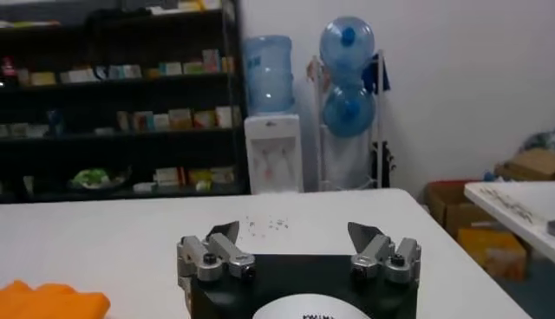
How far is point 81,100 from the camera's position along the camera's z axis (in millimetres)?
1914

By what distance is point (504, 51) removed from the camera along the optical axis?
1693 millimetres

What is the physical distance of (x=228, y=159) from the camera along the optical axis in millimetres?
1928

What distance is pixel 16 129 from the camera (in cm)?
191.2

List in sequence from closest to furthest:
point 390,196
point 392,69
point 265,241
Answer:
point 265,241 < point 390,196 < point 392,69

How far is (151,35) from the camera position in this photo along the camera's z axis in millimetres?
1787

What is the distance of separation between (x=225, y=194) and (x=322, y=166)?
612mm

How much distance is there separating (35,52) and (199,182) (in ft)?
4.508

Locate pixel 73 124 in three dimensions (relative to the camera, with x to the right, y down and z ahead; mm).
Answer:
(-1444, -252, 1956)

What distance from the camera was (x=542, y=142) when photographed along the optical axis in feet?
5.700

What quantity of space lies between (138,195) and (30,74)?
99.1cm

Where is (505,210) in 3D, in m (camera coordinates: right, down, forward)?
(0.349, 0.077, 0.438)

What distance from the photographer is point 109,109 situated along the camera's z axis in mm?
1920

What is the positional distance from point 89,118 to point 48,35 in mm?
556

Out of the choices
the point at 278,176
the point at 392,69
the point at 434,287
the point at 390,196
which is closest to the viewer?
the point at 434,287

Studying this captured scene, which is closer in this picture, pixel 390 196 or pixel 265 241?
pixel 265 241

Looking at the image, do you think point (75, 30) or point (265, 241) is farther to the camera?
point (75, 30)

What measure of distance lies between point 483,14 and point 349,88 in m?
0.952

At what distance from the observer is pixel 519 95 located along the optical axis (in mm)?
1750

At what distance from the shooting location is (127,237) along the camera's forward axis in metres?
0.529

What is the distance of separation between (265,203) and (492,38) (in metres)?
1.854

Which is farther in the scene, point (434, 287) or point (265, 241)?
point (265, 241)

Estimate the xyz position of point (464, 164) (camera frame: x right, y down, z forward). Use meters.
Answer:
(1.221, 0.024, 1.875)
